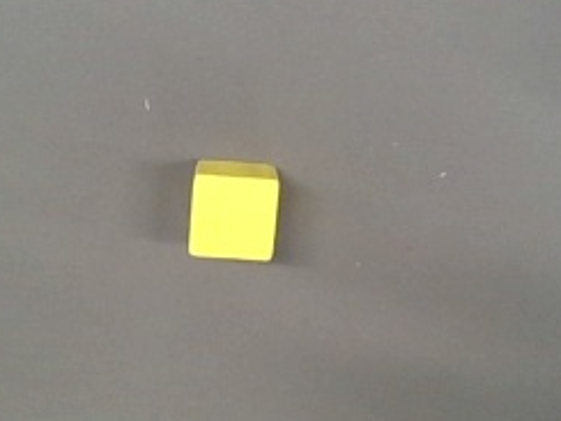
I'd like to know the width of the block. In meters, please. Measured across, the block comes to 0.053 metres.
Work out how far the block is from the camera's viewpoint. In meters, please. The block lies at roughly 0.524 metres from the camera.
